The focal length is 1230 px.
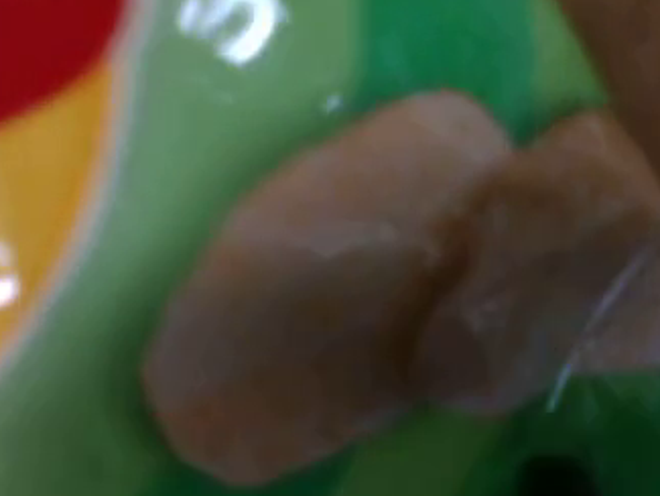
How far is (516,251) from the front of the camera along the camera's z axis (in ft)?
0.301

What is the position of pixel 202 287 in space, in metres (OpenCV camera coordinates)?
(-0.009, 0.003, 0.088)

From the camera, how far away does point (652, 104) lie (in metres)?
0.108

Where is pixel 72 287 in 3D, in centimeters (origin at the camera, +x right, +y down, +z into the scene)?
(-1.7, 0.3, 8.5)

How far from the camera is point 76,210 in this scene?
3.27 inches

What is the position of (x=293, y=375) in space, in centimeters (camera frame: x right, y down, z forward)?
(-0.3, 0.9, 9.0)

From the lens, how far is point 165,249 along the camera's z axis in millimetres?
86

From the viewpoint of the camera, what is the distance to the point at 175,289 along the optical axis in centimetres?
8.8

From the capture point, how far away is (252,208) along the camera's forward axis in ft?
0.288

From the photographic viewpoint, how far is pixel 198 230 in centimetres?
8.7

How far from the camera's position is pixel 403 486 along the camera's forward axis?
9.6 centimetres

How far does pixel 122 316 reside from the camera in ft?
0.284
